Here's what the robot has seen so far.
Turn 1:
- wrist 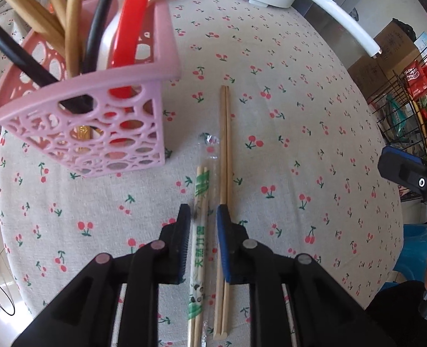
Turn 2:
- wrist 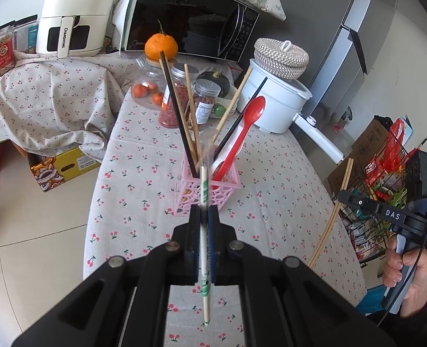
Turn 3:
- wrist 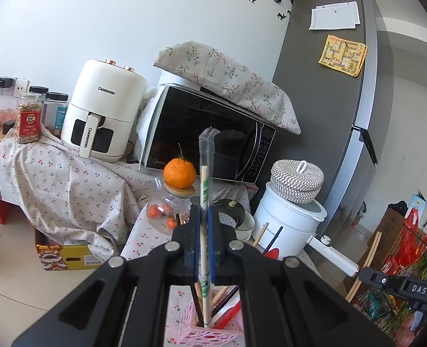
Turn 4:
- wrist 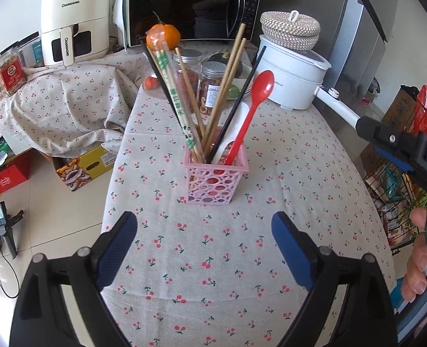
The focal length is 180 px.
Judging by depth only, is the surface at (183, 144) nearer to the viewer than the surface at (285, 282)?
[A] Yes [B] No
[B] No
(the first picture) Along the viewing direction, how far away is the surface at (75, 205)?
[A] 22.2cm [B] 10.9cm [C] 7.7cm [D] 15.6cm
[B] 10.9cm
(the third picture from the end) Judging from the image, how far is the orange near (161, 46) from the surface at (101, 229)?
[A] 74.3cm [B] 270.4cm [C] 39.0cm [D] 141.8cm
[C] 39.0cm
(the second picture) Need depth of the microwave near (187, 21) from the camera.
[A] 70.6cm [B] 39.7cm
[B] 39.7cm
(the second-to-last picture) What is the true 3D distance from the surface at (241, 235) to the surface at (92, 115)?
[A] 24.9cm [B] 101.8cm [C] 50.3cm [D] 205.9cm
[C] 50.3cm
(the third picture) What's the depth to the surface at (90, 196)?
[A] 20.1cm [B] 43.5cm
[B] 43.5cm
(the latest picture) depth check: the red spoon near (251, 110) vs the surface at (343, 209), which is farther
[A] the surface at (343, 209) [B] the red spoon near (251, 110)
[A] the surface at (343, 209)
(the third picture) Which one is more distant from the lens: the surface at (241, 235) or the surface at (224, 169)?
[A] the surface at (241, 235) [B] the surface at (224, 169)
[B] the surface at (224, 169)
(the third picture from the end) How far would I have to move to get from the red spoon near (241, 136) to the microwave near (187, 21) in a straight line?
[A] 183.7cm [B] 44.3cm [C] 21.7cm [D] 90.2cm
[B] 44.3cm
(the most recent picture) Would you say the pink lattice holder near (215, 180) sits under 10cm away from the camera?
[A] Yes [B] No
[B] No
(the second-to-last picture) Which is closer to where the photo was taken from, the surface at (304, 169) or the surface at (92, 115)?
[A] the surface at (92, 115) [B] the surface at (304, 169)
[A] the surface at (92, 115)
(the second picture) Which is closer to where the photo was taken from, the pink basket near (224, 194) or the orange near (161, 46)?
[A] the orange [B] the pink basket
[B] the pink basket
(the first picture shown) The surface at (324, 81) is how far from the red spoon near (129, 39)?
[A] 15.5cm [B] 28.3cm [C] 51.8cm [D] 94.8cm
[B] 28.3cm
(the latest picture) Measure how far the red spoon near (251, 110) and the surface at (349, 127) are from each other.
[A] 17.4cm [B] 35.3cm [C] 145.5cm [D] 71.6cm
[C] 145.5cm
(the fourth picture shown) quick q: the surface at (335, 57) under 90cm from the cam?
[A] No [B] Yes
[B] Yes
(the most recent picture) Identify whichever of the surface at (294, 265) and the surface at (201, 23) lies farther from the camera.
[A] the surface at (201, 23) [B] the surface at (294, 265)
[A] the surface at (201, 23)
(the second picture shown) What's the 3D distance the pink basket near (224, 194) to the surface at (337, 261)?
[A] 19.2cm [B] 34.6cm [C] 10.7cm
[B] 34.6cm
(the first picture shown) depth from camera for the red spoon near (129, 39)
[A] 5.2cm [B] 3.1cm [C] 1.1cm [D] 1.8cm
[A] 5.2cm
